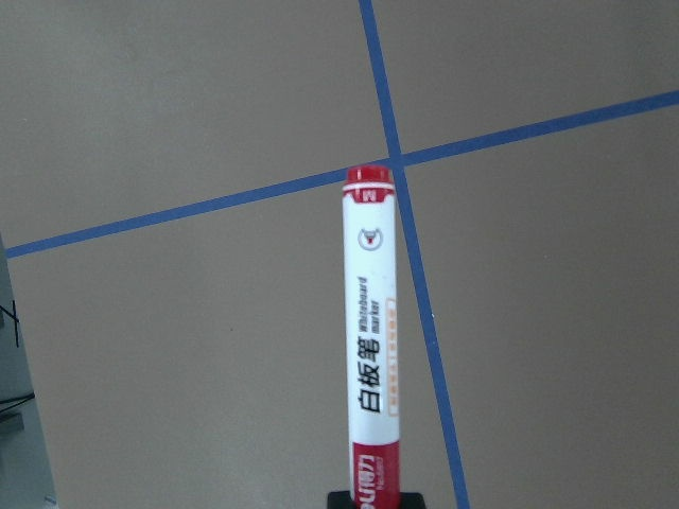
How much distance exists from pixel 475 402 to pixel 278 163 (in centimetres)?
25.7

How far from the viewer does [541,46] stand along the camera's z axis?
0.37 metres

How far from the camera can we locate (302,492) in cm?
43.8

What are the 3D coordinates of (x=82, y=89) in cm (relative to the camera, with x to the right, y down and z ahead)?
(-23.8, -15.5, 45.5)

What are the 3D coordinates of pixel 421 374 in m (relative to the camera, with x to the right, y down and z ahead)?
(0.068, 0.098, 0.408)

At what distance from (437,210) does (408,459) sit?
211mm

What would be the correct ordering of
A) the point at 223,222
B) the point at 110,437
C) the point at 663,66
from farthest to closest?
the point at 110,437
the point at 223,222
the point at 663,66

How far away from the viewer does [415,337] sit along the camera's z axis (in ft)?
1.34

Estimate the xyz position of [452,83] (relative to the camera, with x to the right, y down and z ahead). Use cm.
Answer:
(8.9, -13.6, 38.6)

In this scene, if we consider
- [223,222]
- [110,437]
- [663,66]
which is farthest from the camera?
[110,437]

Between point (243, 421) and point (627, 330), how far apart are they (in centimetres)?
32.7

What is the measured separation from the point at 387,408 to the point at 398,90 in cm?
32.3

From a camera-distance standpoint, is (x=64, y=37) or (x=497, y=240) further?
(x=64, y=37)

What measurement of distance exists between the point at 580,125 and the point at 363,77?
17.1cm

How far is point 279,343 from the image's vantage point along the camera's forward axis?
43.2 centimetres

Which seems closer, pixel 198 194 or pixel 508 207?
pixel 508 207

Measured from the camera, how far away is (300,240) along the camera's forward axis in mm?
422

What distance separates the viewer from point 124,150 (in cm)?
45.0

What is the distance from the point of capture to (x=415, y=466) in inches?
16.33

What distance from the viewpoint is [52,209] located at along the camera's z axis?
0.47 m

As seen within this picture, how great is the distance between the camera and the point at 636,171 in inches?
14.33

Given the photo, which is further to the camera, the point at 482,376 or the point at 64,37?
the point at 64,37

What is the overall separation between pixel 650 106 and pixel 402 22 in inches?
7.71
